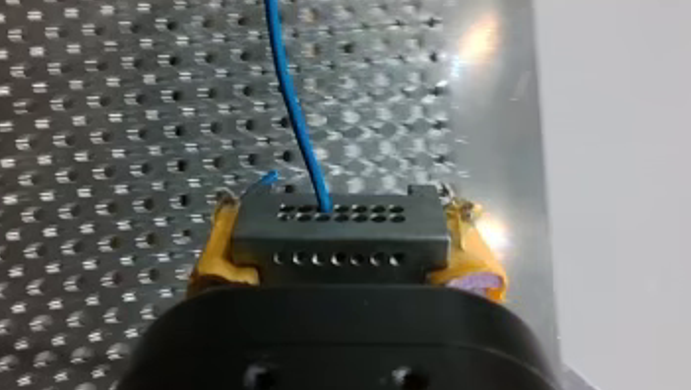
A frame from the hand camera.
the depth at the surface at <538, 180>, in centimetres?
I'd estimate 36.6 cm.
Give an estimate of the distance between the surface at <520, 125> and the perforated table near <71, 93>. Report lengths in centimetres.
Best guess: 26.2 cm.
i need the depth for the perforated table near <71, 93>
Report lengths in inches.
12.9 in, roughly.
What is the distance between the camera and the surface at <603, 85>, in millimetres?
About 374 mm from the camera.
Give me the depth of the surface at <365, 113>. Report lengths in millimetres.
It's roughly 357 mm from the lens.
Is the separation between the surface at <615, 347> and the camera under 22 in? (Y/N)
Y
